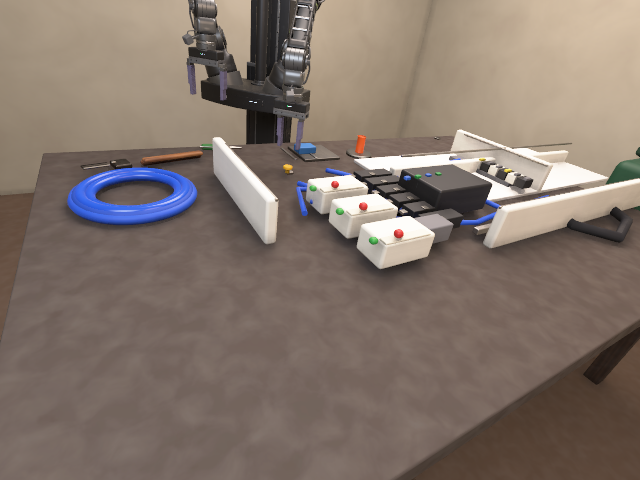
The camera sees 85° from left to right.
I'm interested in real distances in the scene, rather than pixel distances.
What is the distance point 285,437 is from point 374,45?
318.3cm

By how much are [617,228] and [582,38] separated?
1.710m

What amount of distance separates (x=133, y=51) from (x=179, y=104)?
398mm

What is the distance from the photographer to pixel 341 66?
289.7 cm

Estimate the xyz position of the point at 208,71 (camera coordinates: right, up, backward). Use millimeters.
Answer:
(-506, 764, -1573)

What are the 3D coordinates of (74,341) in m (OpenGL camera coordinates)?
(-0.376, -0.155, -0.531)

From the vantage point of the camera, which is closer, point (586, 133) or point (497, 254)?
point (497, 254)

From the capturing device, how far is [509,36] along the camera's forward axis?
8.178 ft

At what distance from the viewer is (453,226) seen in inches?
37.54

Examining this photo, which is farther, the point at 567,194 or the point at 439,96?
the point at 439,96

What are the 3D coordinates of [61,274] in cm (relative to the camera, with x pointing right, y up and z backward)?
(-48.5, -6.5, -65.1)

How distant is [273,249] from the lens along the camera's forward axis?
2.643ft

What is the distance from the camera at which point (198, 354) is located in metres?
0.539

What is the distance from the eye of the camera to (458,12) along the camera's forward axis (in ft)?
9.194

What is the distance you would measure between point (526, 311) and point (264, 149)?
1.067m

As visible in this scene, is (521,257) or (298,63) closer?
(521,257)

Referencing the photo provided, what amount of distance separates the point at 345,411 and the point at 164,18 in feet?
8.313

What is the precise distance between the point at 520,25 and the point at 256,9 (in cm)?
196.1

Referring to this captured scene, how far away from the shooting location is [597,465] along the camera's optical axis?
1.204m

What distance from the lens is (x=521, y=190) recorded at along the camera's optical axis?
131.0 cm

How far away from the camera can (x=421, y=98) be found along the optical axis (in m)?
3.277

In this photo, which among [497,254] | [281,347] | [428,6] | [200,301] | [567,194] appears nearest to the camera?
[281,347]

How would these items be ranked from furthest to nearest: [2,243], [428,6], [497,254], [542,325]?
[428,6] > [2,243] > [497,254] > [542,325]
